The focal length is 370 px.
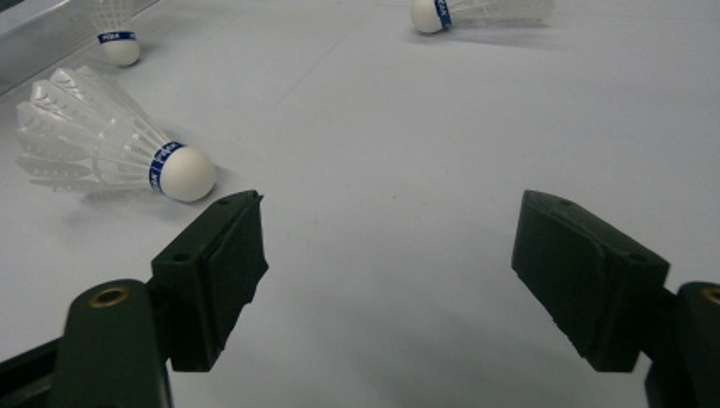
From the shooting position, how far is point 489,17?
227mm

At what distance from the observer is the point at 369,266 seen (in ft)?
0.458

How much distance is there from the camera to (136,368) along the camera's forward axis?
0.150 ft

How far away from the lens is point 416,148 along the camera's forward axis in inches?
6.90

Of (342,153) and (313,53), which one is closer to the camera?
(342,153)

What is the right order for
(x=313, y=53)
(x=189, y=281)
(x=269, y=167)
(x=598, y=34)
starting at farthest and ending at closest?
(x=313, y=53)
(x=598, y=34)
(x=269, y=167)
(x=189, y=281)

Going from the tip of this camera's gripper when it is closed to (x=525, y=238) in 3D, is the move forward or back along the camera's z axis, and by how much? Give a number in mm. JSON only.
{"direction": "back", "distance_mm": 20}

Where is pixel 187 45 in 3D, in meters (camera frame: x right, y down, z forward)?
(-0.140, -0.129, 0.298)

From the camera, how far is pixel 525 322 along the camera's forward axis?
0.384 feet

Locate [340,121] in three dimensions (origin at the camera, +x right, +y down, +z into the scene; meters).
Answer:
(-0.010, -0.044, 0.199)

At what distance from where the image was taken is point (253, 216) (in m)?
0.089

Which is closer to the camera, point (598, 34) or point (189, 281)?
point (189, 281)

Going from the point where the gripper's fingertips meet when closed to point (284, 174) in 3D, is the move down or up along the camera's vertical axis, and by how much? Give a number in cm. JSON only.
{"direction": "up", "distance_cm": 2.1}

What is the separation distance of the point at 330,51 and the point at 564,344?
0.710ft

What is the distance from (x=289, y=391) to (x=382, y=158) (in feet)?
0.344

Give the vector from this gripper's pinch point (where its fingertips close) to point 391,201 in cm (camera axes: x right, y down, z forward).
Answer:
(0.5, -0.8, 4.5)

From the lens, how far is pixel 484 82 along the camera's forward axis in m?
0.199

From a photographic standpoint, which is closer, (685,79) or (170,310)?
(170,310)

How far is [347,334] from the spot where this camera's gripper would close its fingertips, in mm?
41

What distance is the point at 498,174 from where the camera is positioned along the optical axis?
157 millimetres

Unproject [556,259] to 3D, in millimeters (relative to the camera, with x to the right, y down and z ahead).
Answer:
(43, 12, 81)

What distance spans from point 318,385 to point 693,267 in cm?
12.7

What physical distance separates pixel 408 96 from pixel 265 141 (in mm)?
82

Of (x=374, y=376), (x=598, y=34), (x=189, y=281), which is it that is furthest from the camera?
(x=598, y=34)

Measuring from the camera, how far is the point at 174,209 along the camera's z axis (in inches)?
7.00

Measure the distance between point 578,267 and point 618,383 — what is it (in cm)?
5.5

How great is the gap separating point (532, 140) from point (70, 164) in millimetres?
208
